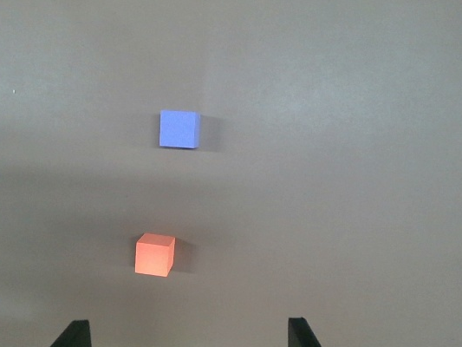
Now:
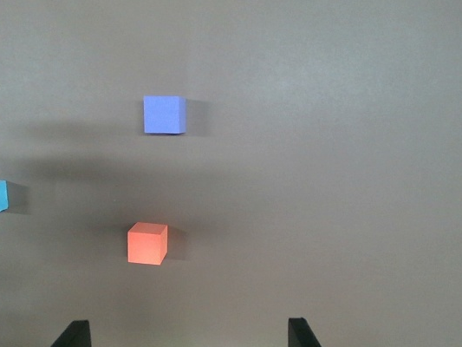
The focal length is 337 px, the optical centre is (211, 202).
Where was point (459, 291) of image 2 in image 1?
[460, 314]
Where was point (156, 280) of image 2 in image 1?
[160, 292]
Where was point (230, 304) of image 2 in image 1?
[233, 319]
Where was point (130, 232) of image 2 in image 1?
[138, 243]
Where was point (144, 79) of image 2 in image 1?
[161, 94]
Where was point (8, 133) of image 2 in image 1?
[22, 139]
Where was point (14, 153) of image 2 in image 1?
[26, 160]
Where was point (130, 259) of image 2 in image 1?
[137, 270]
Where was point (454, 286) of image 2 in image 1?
[455, 310]
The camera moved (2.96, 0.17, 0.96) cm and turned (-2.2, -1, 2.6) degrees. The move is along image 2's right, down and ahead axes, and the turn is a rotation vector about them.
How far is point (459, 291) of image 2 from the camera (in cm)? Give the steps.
In image 1: (460, 314)
Lens distortion: small
Corrected for the turn = (460, 314) rotated by (2.2, 1, -2.6) degrees = (471, 290)
Shift in x = 471 - 459 = 12 px
Pixels from centre = 471 - 211 = 260 px
Depth = (focal length × move right - pixels from centre × move ahead) / shift = (337 × 2.96 - 260 × 0.96) / 12 = (997.52 - 249.6) / 12 = 747.92 / 12 = 62.3 cm
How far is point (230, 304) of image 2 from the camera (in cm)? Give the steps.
In image 1: (233, 319)
Lens distortion: small
Corrected for the turn = (233, 319) rotated by (2.2, 1, -2.6) degrees = (244, 304)
Shift in x = 244 - 230 = 14 px
Pixels from centre = 244 - 211 = 33 px
Depth = (focal length × move right - pixels from centre × move ahead) / shift = (337 × 2.96 - 33 × 0.96) / 14 = (997.52 - 31.68) / 14 = 965.84 / 14 = 69.0 cm
